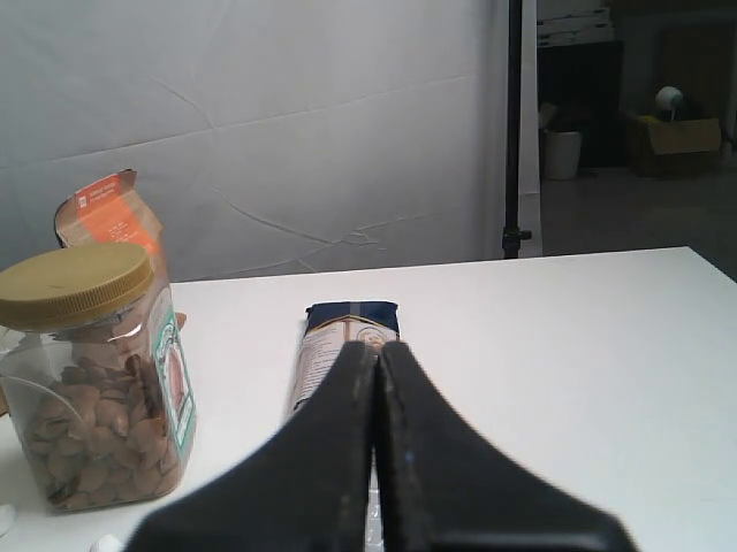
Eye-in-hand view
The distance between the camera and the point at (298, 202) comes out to 96.1 cm.
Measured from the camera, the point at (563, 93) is 352.8 cm away.
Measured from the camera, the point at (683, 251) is 70.7 cm away.
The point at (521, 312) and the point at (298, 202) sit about 48.0 cm from each other.
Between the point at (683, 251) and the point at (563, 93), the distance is 310.0 cm.
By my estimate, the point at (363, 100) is 90.4 cm from the camera.
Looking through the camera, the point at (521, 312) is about 59.7 cm away.
